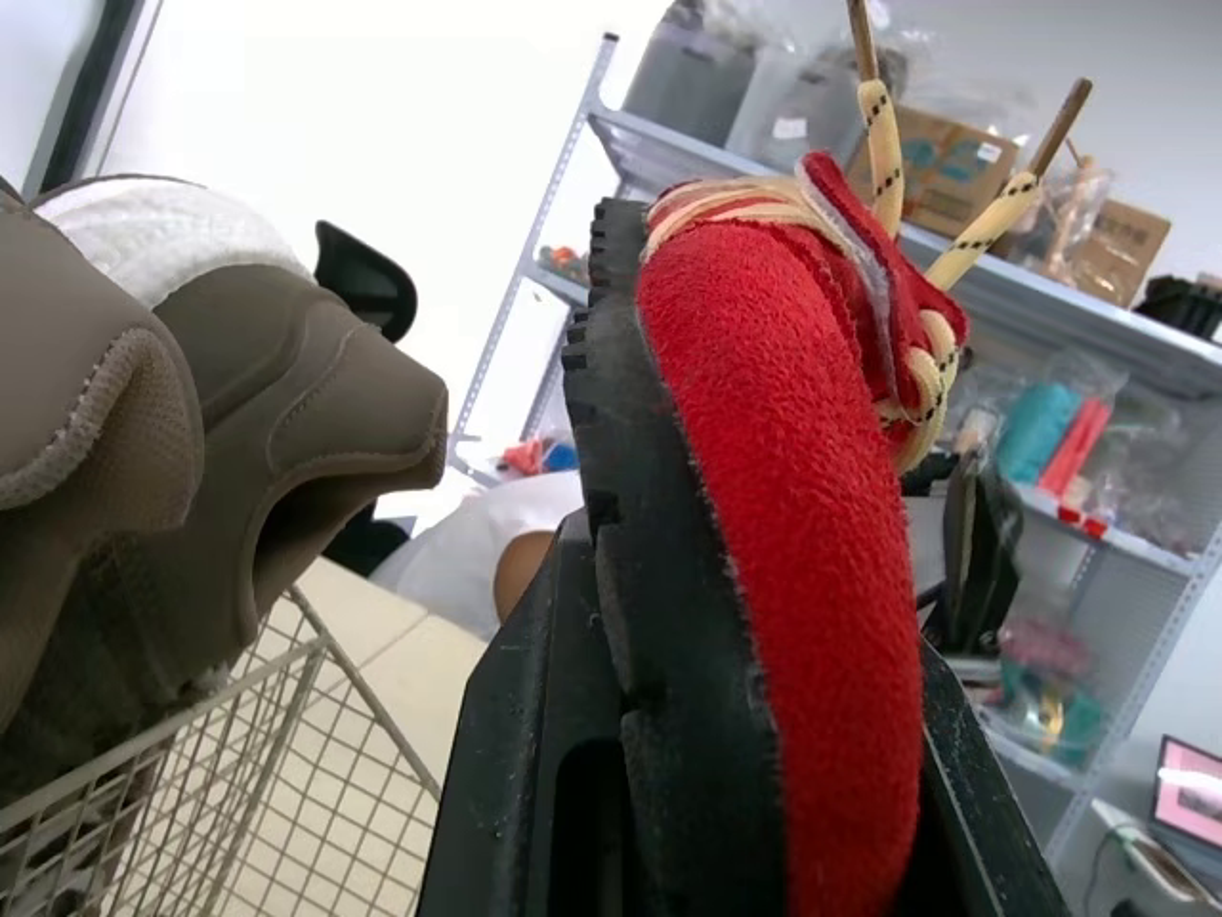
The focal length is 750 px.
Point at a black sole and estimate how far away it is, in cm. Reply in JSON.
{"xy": [613, 386], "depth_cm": 6.6}
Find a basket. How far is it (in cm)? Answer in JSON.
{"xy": [243, 782], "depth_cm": 24.4}
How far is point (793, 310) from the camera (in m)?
0.066
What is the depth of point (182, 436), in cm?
10.2
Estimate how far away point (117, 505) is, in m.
0.099
